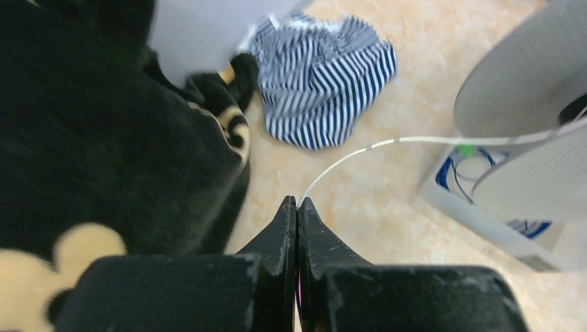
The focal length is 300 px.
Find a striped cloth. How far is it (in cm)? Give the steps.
Location: (327, 62)
Edges: (261, 92), (396, 59)
Span in the image = √((396 - 261)² + (92 - 59)²) = 139 px
Real span ≈ 20.9 cm
Depth = focal length × real span / span in the image = 300 × 20.9 / 139 = 45.1 cm
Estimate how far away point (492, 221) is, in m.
0.328
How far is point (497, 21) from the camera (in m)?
0.502
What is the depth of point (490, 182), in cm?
16.8
